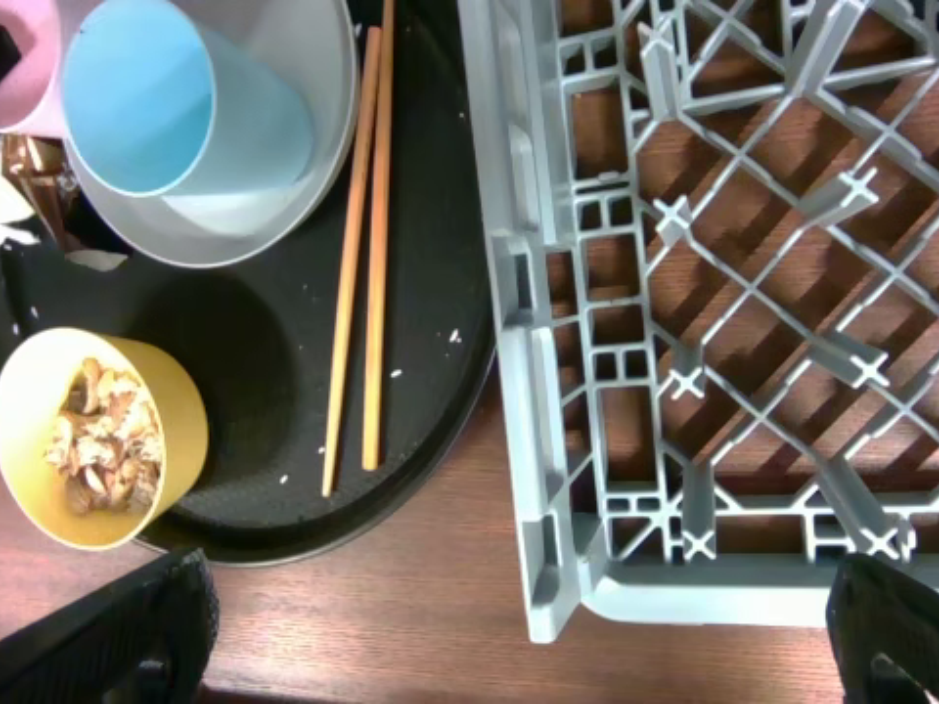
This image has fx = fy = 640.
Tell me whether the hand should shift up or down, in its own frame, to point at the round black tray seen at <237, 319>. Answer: Move the gripper down.
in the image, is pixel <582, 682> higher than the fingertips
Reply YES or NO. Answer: NO.
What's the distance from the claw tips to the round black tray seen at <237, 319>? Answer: Approximately 30 cm.
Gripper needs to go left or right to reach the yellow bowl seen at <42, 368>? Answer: That's left.
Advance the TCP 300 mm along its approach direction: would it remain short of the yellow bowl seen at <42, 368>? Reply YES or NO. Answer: NO
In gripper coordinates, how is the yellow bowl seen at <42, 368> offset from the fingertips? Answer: It's 27 cm left, 9 cm down and 25 cm forward in the gripper's frame.
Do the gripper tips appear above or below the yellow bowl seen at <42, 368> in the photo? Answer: In the photo, the gripper tips are below the yellow bowl seen at <42, 368>.
